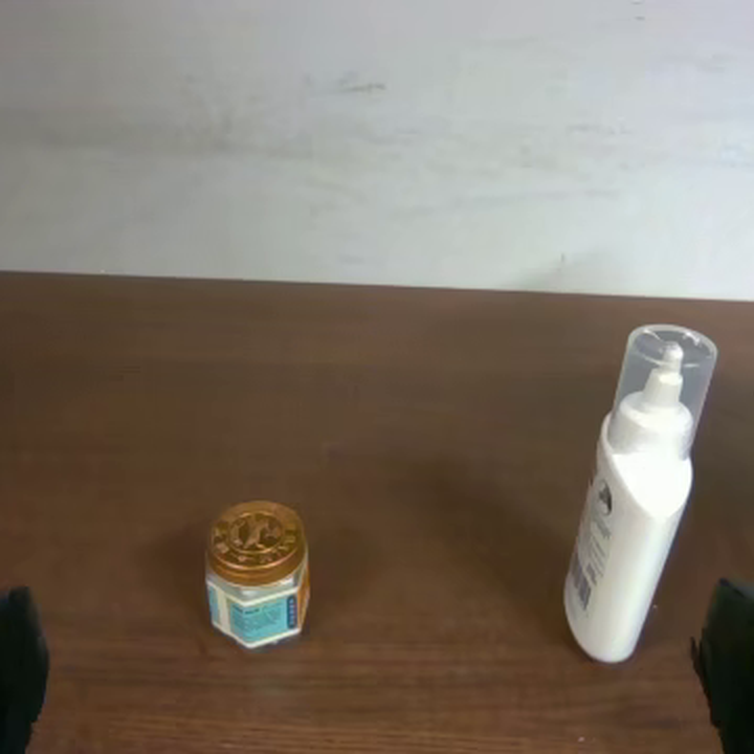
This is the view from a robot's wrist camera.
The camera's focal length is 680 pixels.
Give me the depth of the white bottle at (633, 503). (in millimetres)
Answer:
238 millimetres from the camera.
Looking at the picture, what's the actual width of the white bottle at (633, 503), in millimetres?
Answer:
That'd be about 34 millimetres.
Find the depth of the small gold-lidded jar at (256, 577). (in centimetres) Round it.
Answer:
Roughly 26 centimetres.
